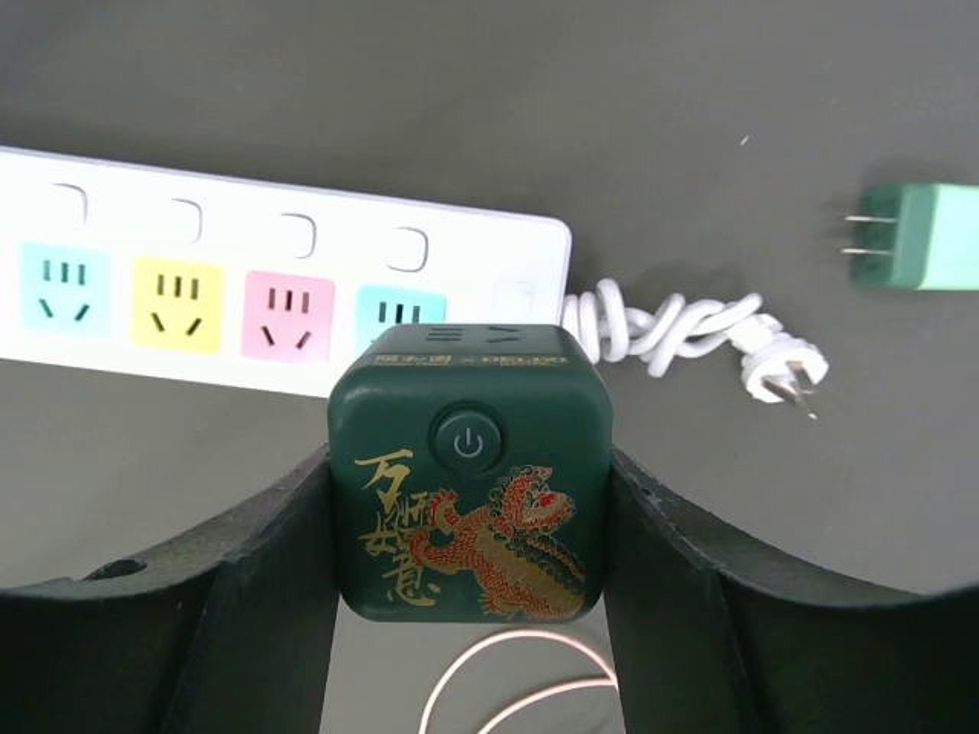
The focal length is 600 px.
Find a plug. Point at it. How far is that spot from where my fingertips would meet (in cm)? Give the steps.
Where the fingertips would meet: pixel (474, 453), depth ≈ 14.9 cm
Plug: pixel (915, 228), depth ≈ 23.0 cm
Forward = object depth - fingertip depth = 23.0 - 14.9 = 8.1 cm
Right of the fingertips ≈ 16.9 cm
Down from the fingertips ≈ -7.6 cm
Straight-line distance = √(forward² + right² + down²) = √(8.1² + 16.9² + (-7.6)²) = 20.2 cm
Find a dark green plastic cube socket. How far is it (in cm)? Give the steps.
Position in the image: (470, 431)
Edge pixels: (332, 473), (608, 473)
Size in pixels = 608 - 332 = 276 px
Real size ≈ 5.4 cm
Depth = focal length · real size / size in pixels = 600 · 5.4 / 276 = 11.7 cm
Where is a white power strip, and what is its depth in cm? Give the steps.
Position in the image: (141, 271)
Edge pixels: (261, 388), (287, 185)
Size in pixels = √((287 - 261)² + (388 - 185)²) = 205 px
Real size ≈ 7.6 cm
Depth = focal length · real size / size in pixels = 600 · 7.6 / 205 = 22.2 cm
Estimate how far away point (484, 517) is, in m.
0.119
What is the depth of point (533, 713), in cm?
28.9
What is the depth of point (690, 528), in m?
0.092
